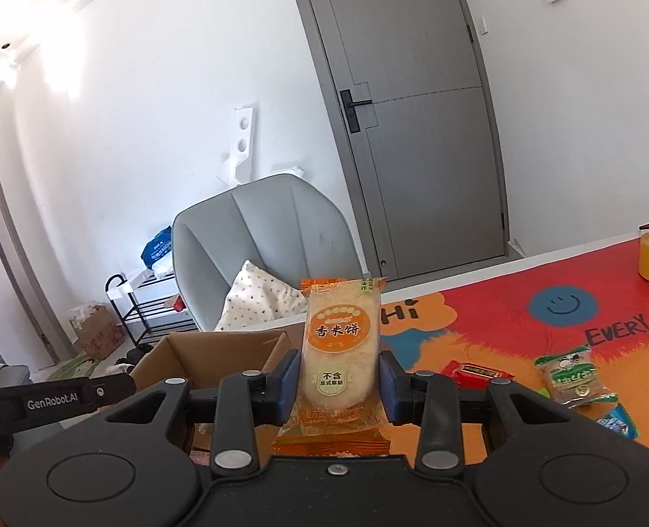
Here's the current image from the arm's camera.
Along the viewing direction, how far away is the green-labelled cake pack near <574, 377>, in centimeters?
~23.3 cm
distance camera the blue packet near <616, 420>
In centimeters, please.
~17.6 cm
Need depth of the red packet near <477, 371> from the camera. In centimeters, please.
~28.6 cm
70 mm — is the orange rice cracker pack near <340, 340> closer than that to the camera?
no
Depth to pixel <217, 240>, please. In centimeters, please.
~84.2 cm
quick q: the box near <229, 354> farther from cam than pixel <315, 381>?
yes
